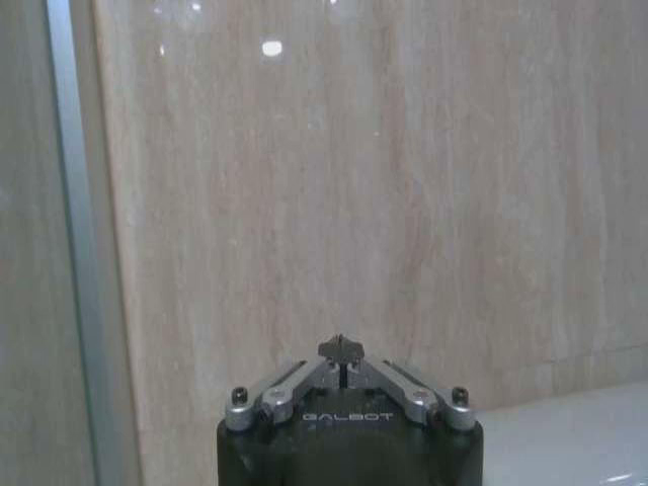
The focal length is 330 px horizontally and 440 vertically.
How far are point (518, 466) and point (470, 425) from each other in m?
0.269

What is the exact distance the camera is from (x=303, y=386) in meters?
0.125

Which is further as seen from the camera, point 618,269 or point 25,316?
point 618,269

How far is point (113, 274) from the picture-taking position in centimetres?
38.8

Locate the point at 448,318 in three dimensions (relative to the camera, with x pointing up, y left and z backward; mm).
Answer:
(-73, -165, -454)

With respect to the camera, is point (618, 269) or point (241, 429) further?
point (618, 269)

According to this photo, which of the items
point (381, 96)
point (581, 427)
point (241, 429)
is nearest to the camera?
point (241, 429)

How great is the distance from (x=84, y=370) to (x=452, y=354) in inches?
18.12

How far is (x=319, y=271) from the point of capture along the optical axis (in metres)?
0.420

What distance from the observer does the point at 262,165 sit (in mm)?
411

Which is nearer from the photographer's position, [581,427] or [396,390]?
[396,390]

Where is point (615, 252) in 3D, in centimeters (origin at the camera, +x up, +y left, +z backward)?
(-0.5, -41.1, -47.0)

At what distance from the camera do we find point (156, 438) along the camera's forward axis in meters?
0.407

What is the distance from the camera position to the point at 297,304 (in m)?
0.417

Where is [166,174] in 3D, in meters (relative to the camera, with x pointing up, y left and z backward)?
(0.066, 0.195, -0.397)

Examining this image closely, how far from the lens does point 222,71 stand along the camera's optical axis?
16.01 inches

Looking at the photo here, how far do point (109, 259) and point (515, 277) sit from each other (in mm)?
526

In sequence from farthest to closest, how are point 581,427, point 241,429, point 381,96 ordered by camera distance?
1. point 381,96
2. point 581,427
3. point 241,429

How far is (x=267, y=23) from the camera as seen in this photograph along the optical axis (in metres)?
0.414

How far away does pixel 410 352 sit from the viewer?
45.2cm

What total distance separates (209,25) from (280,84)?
0.102 m

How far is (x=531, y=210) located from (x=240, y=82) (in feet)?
1.346

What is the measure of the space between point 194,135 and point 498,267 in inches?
16.61
